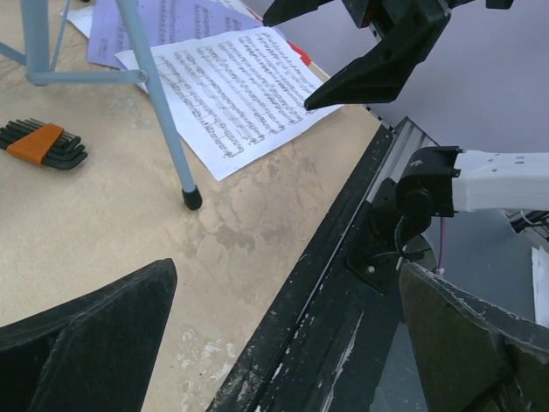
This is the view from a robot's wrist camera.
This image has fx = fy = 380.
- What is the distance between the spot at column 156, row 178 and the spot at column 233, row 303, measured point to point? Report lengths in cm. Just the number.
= 16.3
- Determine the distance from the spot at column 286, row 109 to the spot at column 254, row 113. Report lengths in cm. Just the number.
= 6.1
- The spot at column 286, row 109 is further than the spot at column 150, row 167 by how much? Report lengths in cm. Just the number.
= 14.8
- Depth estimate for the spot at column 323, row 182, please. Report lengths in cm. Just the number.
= 54.7
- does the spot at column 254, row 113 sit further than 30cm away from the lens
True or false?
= true
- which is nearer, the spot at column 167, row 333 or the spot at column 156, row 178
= spot at column 167, row 333
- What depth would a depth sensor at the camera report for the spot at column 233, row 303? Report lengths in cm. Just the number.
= 40.0
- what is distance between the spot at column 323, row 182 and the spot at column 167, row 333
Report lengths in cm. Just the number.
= 29.7
